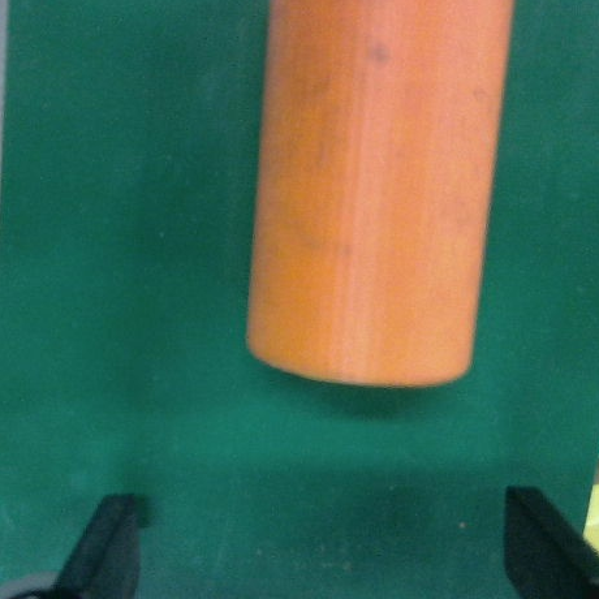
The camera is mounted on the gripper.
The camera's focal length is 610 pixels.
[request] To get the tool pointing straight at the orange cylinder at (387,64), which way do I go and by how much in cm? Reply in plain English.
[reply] Needs 0.9 cm to the right and 10.3 cm up to point at the orange cylinder at (387,64).
